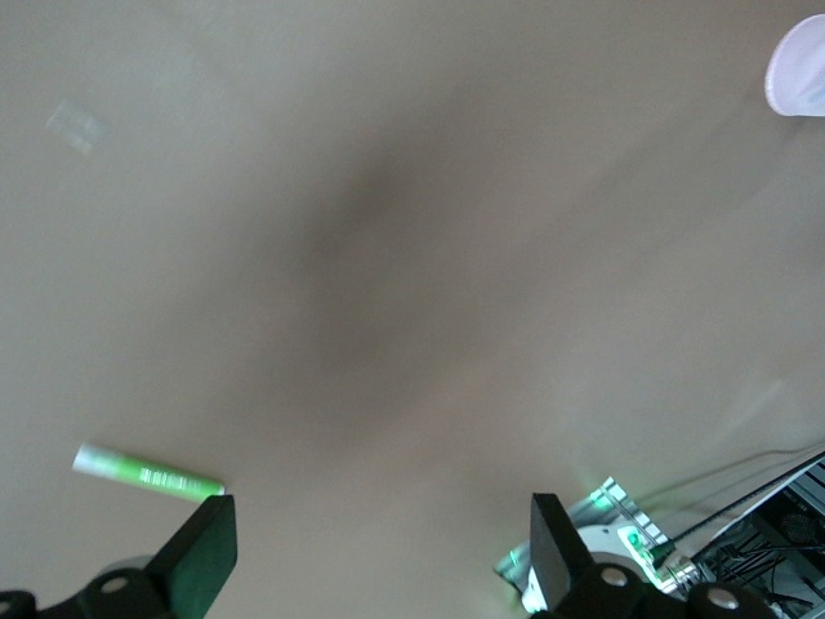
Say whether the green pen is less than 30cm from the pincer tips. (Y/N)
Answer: N
